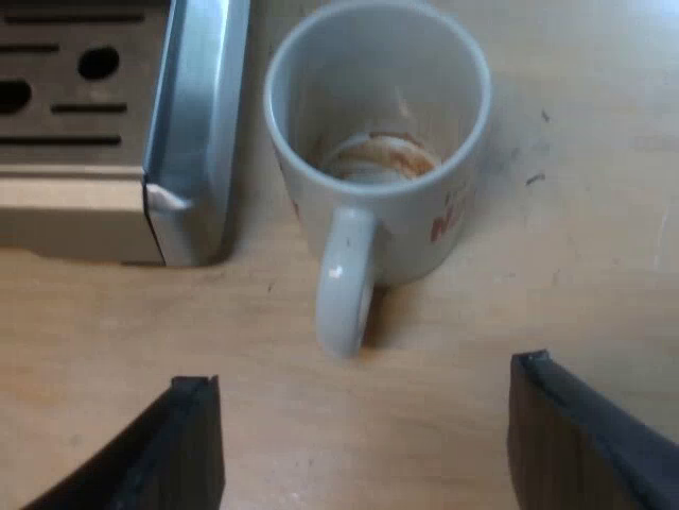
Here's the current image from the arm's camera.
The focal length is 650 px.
Which lies at the greater depth: the white mug seen at (376, 128) or pixel (655, 451)? the white mug seen at (376, 128)
Checking: how far is pixel (331, 385) from my camera right now? No need to be exact. Spell it out. twenty-nine centimetres
The white mug seen at (376, 128) and pixel (331, 385): distance? No need to be exact. Spell it out. thirteen centimetres
How long would a straight line from pixel (330, 79) to pixel (655, 451) be? No need to be exact. Spell it out. twenty-two centimetres
How far off is pixel (660, 461) from whoever took this picture? No need to be exact. Spell it out. eight centimetres
